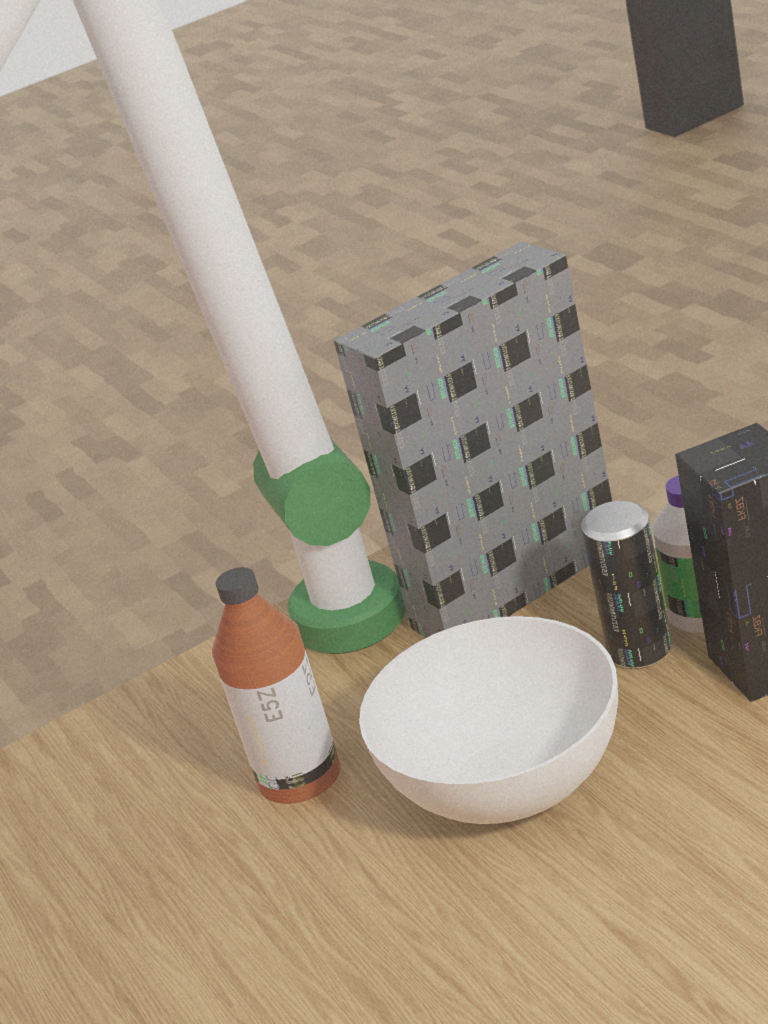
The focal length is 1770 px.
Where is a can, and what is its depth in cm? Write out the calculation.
Pixel: (626, 584)
Edge pixels: (611, 502), (644, 667)
Size in pixels = √((644 − 611)² + (667 − 502)²) = 168 px
Physical size ≈ 13.9 cm
Distance = focal length × physical size / size in pixels = 1770 × 13.9 / 168 = 146.4 cm
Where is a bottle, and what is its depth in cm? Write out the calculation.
Pixel: (272, 694)
Edge pixels: (227, 698), (311, 670)
Size in pixels = √((311 − 227)² + (698 − 670)²) = 89 px
Physical size ≈ 6.7 cm
Distance = focal length × physical size / size in pixels = 1770 × 6.7 / 89 = 133.2 cm
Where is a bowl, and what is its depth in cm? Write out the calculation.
Pixel: (492, 717)
Edge pixels: (365, 742), (617, 700)
Size in pixels = √((617 − 365)² + (742 − 700)²) = 255 px
Physical size ≈ 19.1 cm
Distance = focal length × physical size / size in pixels = 1770 × 19.1 / 255 = 132.6 cm
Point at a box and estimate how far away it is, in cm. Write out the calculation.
Pixel: (479, 437)
Edge pixels: (445, 281), (531, 601)
Size in pixels = √((531 − 445)² + (601 − 281)²) = 331 px
Physical size ≈ 29.5 cm
Distance = focal length × physical size / size in pixels = 1770 × 29.5 / 331 = 157.7 cm
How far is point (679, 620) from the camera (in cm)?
146.6
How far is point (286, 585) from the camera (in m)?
2.85
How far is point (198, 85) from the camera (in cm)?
527.2
